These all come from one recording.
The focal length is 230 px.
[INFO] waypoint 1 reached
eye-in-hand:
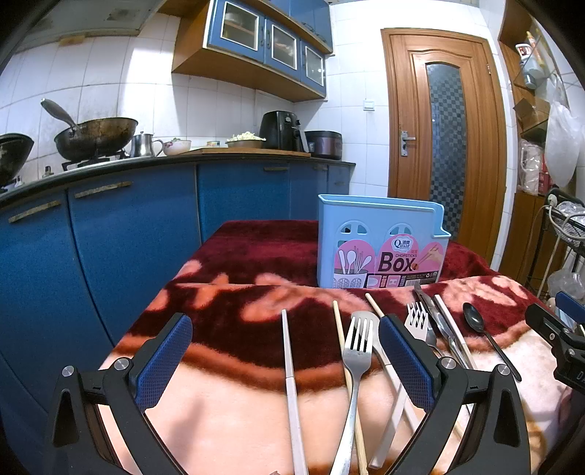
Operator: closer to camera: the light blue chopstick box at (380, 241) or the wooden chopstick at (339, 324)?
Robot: The wooden chopstick.
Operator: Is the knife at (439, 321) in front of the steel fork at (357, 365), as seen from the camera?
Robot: No.
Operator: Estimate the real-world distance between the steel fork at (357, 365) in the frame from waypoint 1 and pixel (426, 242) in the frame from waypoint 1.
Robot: Approx. 0.191 m.
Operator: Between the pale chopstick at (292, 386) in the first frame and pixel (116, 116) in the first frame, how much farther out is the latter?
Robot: Approx. 0.513 m.
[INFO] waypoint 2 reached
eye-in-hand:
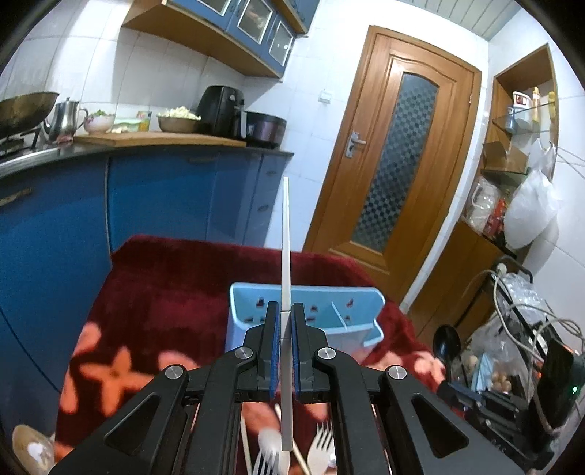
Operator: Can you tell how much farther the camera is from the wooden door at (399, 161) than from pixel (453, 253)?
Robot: Approx. 0.191 m.
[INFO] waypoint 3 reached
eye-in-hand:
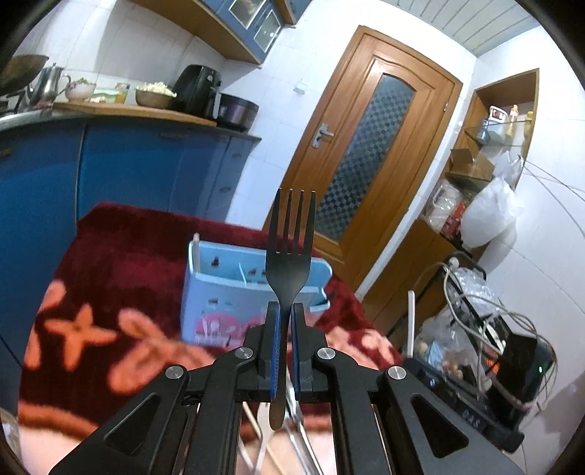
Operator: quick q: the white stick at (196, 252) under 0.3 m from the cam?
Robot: Yes.
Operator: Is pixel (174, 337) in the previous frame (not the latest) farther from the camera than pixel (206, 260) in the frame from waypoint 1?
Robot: No.
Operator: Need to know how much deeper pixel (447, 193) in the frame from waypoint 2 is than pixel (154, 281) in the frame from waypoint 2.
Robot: Approx. 0.855 m.
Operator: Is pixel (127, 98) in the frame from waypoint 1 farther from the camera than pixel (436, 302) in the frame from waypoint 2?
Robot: No.
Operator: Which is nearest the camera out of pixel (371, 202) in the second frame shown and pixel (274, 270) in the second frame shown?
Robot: Pixel (274, 270) in the second frame shown.
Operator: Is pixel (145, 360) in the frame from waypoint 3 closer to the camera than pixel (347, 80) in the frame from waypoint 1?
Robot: Yes.
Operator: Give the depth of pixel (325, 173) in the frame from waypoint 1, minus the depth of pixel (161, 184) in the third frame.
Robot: 0.490 m.
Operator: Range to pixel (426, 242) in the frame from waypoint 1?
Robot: Approx. 0.254 m.
